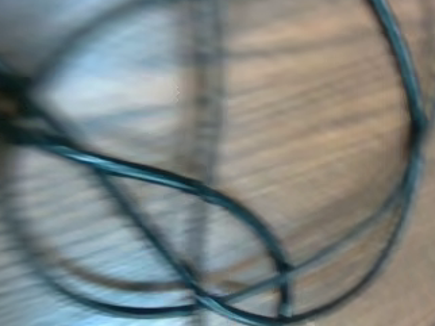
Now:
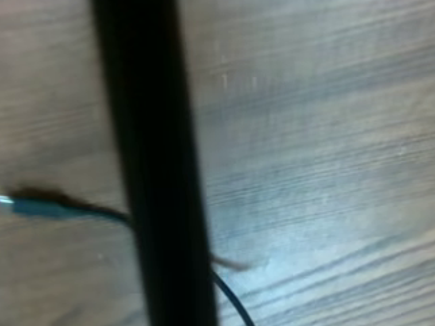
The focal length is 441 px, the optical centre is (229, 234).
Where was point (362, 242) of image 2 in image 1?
out of view
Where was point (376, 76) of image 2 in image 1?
[353, 203]
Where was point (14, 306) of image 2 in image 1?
out of view
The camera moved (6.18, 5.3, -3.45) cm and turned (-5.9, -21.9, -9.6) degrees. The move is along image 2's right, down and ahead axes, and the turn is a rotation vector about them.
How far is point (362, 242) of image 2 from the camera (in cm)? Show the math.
Match in image 1: out of view, so can't triangulate
Depth ≈ 23.5 cm
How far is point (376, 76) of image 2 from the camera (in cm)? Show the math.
Match in image 1: (353, 203)
Lens distortion: small
Corrected for the turn = (353, 203) rotated by (5.9, 21.9, 9.6) degrees = (580, 187)
Parallax in x = 580 − 376 = 204 px
Pixels from centre = 580 − 229 = 351 px
Depth = (focal length × move right − pixels from centre × move ahead) ÷ parallax = (441 × 6.18 − 351 × (-3.45)) ÷ 204 = (2725.38 − (-1210.95)) ÷ 204 = 3936.33 ÷ 204 = 19.3 cm
